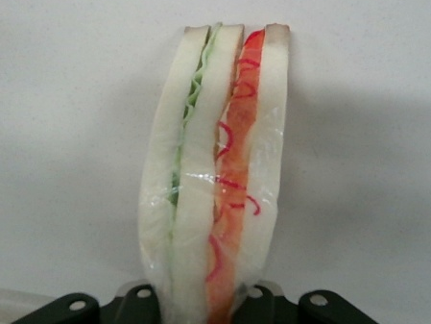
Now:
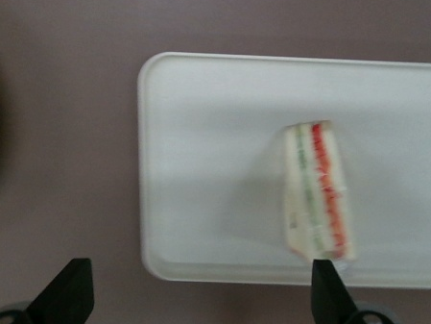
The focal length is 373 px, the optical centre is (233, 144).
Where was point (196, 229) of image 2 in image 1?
out of view
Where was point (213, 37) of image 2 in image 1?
out of view
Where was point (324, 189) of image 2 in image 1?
[217, 177]
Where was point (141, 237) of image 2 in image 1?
out of view
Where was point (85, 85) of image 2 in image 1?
out of view
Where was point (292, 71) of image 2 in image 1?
out of view
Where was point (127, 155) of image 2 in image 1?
out of view
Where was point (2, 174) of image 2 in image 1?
out of view
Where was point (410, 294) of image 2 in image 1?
out of view
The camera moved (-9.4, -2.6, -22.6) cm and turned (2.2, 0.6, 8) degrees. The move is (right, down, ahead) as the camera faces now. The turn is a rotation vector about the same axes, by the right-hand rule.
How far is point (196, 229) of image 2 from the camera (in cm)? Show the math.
Match in image 1: out of view, so can't triangulate
Depth ~ 43.5 cm
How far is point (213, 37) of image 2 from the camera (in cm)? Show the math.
Match in image 1: out of view, so can't triangulate
Depth ~ 37.8 cm
